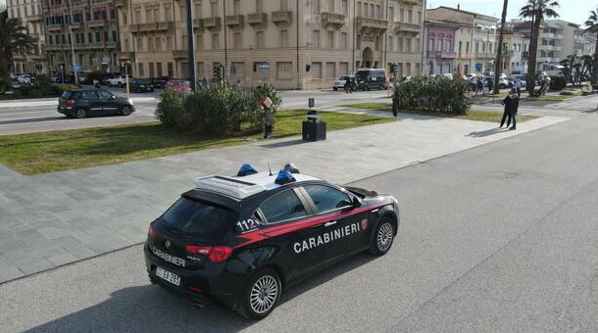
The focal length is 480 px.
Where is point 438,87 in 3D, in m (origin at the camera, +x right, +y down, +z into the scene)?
(7.65, -4.32, 26.27)

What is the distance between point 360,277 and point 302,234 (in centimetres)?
117

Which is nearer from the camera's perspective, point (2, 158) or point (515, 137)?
point (2, 158)

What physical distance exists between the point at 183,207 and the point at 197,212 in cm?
26

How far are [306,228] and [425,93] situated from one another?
22.8 metres

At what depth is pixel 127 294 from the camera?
5.75 metres

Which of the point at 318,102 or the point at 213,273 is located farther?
the point at 318,102

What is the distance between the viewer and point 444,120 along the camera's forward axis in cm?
2385

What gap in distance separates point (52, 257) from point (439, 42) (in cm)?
7393

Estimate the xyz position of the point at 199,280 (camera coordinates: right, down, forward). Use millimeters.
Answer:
(-995, 1143, 4855)

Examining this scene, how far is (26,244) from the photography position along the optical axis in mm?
7265

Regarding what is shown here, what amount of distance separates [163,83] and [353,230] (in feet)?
161

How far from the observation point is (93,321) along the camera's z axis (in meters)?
5.11

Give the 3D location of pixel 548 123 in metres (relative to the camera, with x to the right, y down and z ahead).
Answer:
(12.43, -2.12, 23.81)

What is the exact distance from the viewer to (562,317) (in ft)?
16.9

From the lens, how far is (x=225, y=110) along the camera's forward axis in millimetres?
16857

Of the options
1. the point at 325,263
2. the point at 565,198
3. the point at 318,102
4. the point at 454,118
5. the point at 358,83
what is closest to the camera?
the point at 325,263

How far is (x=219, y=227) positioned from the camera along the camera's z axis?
5027 millimetres

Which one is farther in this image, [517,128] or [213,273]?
[517,128]

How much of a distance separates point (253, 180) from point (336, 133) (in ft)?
44.6

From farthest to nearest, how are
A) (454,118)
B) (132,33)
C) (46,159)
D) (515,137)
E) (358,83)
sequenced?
1. (132,33)
2. (358,83)
3. (454,118)
4. (515,137)
5. (46,159)

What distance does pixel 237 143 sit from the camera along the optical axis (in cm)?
1645

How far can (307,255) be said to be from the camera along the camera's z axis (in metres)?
5.61
